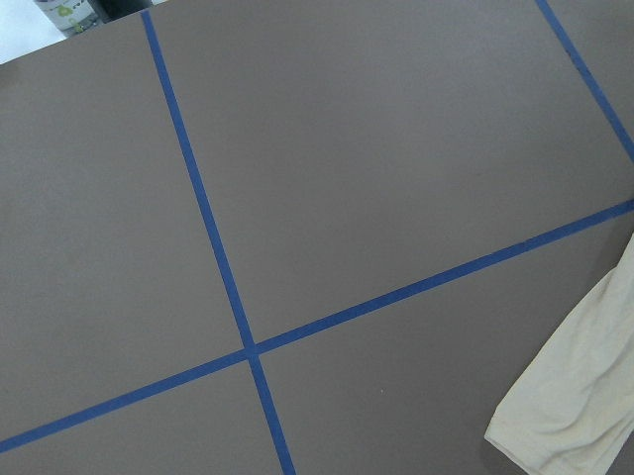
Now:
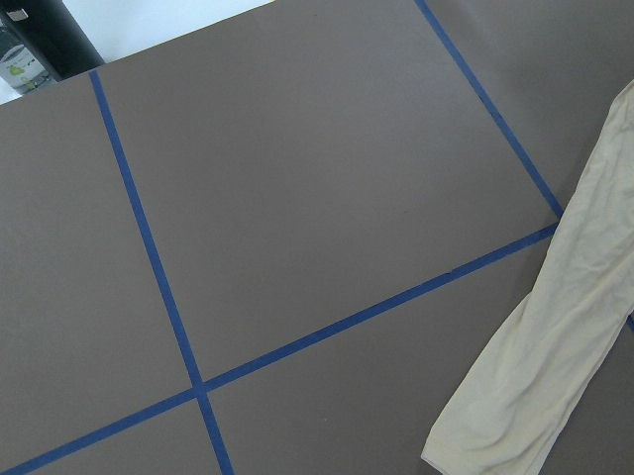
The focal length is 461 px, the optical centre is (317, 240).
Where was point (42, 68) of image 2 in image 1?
[91, 10]
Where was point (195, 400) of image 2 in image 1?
[246, 362]
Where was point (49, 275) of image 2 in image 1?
[97, 225]
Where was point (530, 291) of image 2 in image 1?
[614, 267]
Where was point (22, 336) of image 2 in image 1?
[70, 287]
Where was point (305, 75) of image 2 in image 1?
[371, 21]
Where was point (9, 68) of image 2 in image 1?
[57, 8]
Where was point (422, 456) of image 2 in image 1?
[486, 436]
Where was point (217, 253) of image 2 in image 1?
[272, 210]
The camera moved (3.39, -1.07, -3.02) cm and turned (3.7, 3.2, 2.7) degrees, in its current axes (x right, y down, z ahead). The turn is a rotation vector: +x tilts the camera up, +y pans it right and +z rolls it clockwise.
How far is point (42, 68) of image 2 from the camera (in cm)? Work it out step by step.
Same point in image 1: (91, 10)
Lens distortion: small
Corrected for the turn = (91, 10) rotated by (-3.7, -3.2, -2.7) degrees = (55, 51)
Parallax in y = 51 - 68 = -17 px
Pixels from centre = 51 - 240 = -189 px
Depth = (focal length × move down - pixels from centre × move ahead) / parallax = (461 × (-1.07) - (-189) × (-3.02)) / (-17) = (-493.27 - 570.78) / (-17) = -1064.05 / (-17) = 62.6 cm
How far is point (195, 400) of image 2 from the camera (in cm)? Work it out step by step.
Same point in image 1: (246, 362)
Lens distortion: small
Corrected for the turn = (246, 362) rotated by (-3.7, -3.2, -2.7) degrees = (224, 400)
Parallax in x = 224 - 195 = 29 px
Pixels from centre = 224 - 317 = -93 px
Depth = (focal length × move right - pixels from centre × move ahead) / parallax = (461 × 3.39 - (-93) × (-3.02)) / 29 = (1562.79 - 280.86) / 29 = 1281.93 / 29 = 44.2 cm
